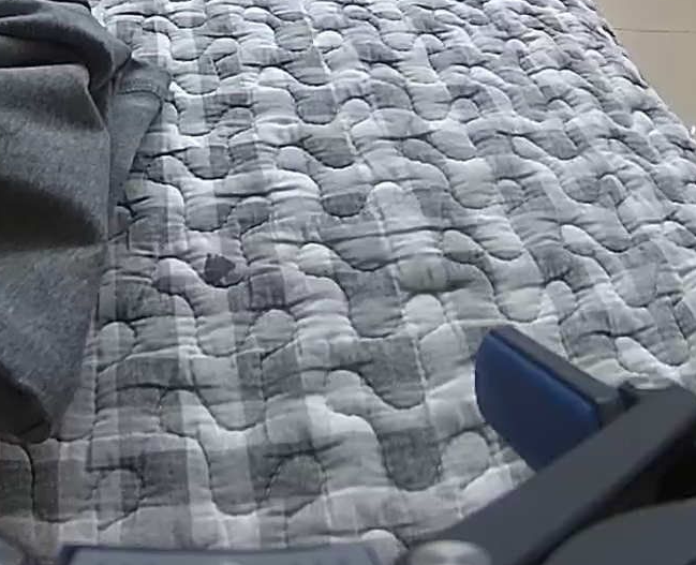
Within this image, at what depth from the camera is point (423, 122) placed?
0.31 metres

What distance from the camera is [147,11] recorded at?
345 mm

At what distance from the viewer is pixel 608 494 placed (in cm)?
7.3

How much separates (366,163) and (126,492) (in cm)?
14.7

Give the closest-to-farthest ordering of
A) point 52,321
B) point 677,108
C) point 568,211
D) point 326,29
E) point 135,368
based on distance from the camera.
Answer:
1. point 52,321
2. point 135,368
3. point 568,211
4. point 326,29
5. point 677,108

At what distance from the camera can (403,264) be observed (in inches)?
10.08

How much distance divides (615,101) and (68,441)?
27.0cm

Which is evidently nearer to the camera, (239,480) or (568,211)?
(239,480)

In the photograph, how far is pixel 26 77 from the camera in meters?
0.22

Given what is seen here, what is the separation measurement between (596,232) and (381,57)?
12.3 centimetres

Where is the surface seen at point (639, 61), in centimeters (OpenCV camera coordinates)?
(45.2, -31.4, 112.5)

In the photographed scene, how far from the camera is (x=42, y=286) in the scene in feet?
0.63

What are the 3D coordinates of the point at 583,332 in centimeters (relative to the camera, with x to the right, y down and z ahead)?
(7.5, 1.8, 24.8)

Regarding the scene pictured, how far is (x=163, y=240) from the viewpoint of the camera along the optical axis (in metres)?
0.25

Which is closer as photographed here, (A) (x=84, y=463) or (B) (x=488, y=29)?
(A) (x=84, y=463)

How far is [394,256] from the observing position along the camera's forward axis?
25.9 cm

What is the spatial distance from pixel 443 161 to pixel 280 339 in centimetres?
10.0
